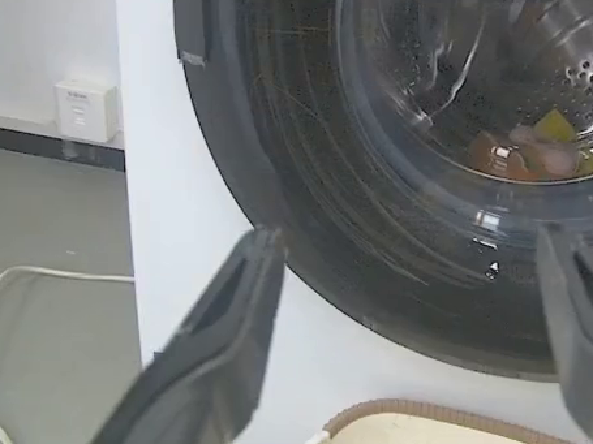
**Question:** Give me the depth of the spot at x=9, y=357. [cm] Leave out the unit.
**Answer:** 82.9

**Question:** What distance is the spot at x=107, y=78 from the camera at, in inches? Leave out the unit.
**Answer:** 45.6

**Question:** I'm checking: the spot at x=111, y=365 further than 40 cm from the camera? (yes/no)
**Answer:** yes

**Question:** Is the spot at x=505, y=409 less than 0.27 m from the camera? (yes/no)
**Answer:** no

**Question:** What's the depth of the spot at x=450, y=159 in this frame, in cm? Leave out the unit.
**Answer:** 48.2

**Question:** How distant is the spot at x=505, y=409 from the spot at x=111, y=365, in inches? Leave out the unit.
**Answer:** 18.8

